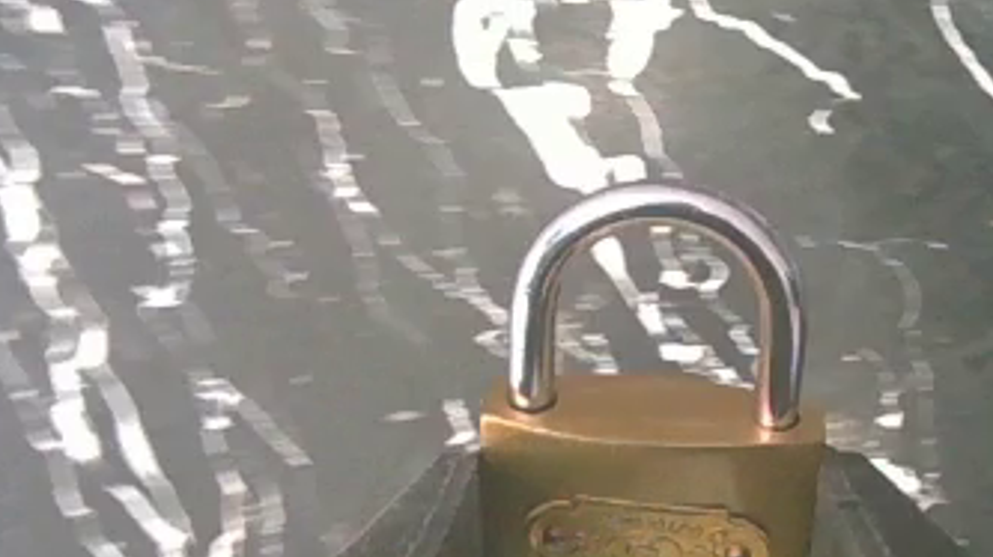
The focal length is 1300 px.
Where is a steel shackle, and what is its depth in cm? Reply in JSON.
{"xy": [648, 201], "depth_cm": 13.0}
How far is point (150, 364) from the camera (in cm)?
37.6
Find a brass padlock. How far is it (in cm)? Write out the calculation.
Location: (648, 469)
Opposite edges: (481, 419), (824, 419)
Size in pixels = 824 - 481 = 343 px
True size ≈ 3.7 cm
Distance = focal length · true size / size in pixels = 1300 · 3.7 / 343 = 14.0 cm
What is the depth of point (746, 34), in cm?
25.0
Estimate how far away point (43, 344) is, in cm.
39.9
